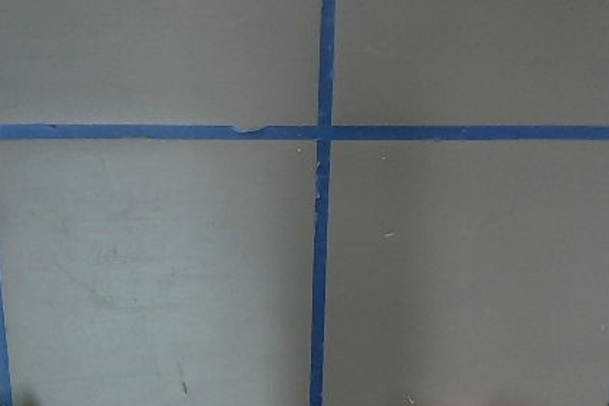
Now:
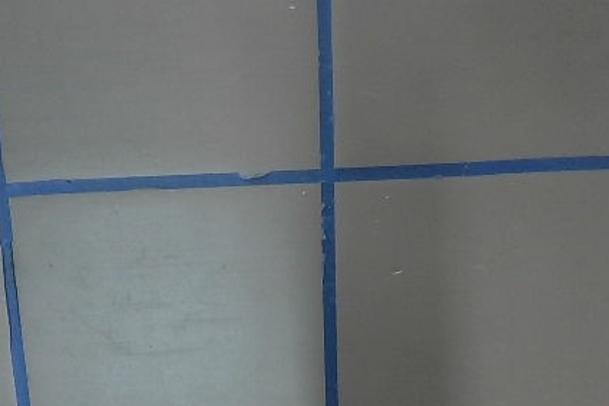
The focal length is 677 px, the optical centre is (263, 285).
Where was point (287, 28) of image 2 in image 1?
out of view
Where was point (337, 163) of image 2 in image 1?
[335, 121]
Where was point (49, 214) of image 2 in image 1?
[33, 160]
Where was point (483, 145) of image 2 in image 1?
[482, 109]
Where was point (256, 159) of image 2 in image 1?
[252, 112]
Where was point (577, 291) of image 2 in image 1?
[564, 260]
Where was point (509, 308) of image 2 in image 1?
[497, 274]
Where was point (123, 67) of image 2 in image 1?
[116, 7]
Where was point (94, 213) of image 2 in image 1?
[81, 160]
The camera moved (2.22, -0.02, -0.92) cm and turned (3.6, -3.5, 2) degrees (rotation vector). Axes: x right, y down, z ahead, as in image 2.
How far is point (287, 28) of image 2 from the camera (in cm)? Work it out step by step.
In image 1: out of view, so can't triangulate
Depth by eye ~ 47.0 cm
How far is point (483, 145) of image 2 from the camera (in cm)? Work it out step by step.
In image 1: (482, 109)
Lens distortion: small
With the camera's turn undone = (482, 109) rotated by (-3.6, 3.5, -2) degrees = (519, 142)
Disparity in x = 519 - 483 = 36 px
Pixels from centre = 519 - 263 = 256 px
Depth = (focal length * move right - pixels from centre * move ahead) / disparity = (677 * 2.22 - 256 * (-0.92)) / 36 = (1502.94 - (-235.52)) / 36 = 1738.46 / 36 = 48.3 cm
